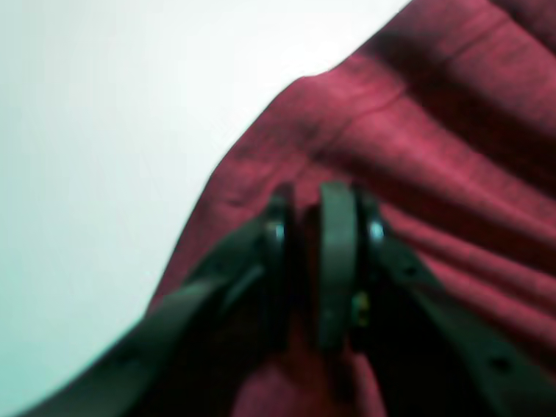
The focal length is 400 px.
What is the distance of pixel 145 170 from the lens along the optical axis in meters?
0.126

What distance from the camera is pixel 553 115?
0.440 feet

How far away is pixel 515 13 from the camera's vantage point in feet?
0.501

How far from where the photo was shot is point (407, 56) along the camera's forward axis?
14.2 cm

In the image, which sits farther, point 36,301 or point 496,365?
point 36,301

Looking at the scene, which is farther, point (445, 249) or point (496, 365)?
point (445, 249)

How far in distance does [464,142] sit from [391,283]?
81 mm

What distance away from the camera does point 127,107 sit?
0.130 meters

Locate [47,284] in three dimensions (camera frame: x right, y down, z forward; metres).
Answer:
(-0.064, 0.021, 0.116)

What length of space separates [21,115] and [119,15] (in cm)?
4.4

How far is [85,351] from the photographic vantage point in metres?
0.112

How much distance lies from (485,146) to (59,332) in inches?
5.83

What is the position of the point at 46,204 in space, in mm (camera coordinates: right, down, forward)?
(-66, -1, 121)

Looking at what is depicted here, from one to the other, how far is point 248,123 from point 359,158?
3.8cm

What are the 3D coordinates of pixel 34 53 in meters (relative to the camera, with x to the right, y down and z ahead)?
(-0.075, -0.048, 0.133)

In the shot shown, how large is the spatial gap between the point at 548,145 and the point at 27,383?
17.8 cm

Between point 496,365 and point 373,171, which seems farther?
point 373,171

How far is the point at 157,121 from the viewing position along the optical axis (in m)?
0.130

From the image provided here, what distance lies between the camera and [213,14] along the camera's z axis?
0.140 meters

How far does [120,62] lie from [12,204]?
53mm

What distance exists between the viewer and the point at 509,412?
0.161 feet
